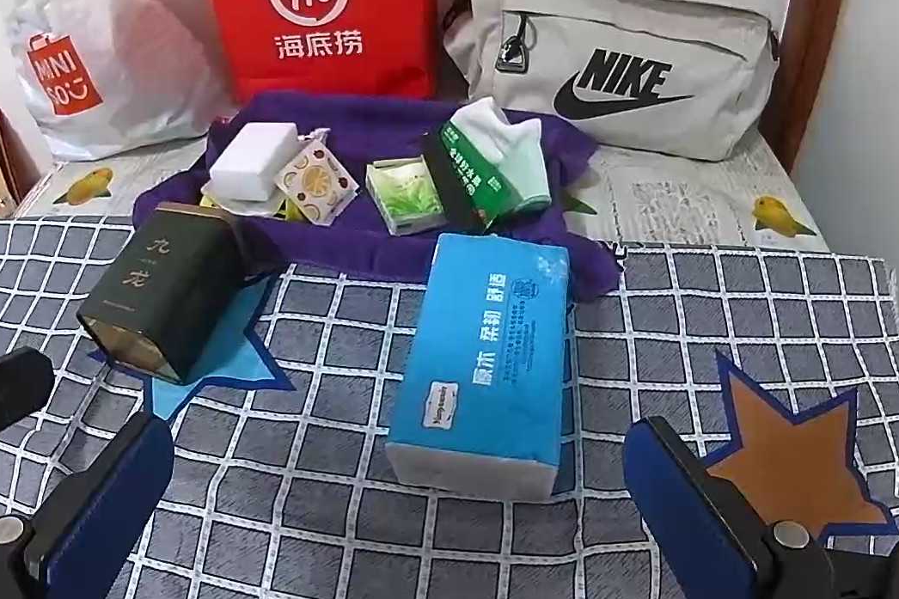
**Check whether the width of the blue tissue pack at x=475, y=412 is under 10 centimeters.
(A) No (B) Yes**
B

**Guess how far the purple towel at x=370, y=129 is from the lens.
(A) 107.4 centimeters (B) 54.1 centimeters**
B

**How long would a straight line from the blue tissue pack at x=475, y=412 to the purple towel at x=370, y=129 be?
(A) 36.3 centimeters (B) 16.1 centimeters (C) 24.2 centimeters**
A

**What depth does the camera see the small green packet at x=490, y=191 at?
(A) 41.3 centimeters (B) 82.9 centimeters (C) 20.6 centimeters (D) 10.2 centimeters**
A

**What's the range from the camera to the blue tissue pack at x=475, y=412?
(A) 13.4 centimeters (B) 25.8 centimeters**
B

